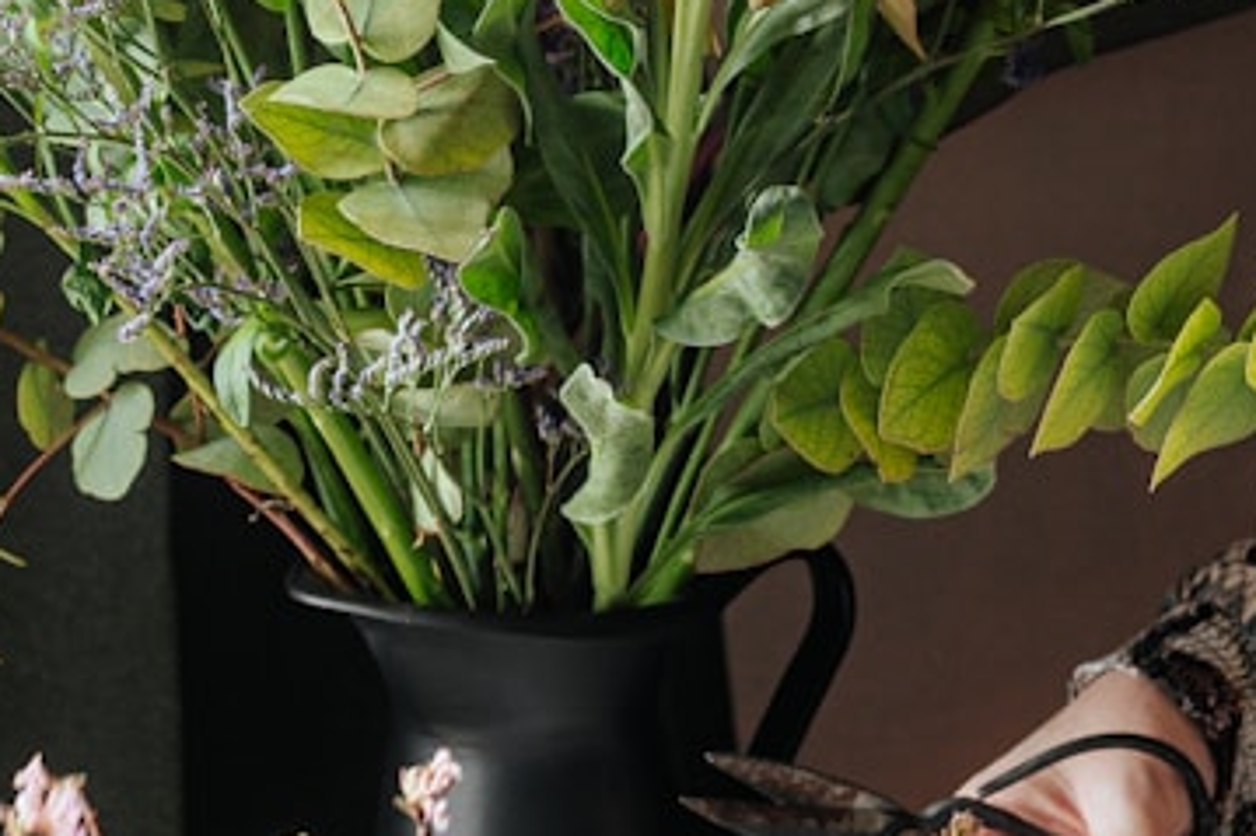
What's the distance to the scissor blade at (x=802, y=809) from the camera position?
a. 222.0 centimetres b. 417.5 centimetres c. 785.0 centimetres d. 118.1 centimetres
d. 118.1 centimetres

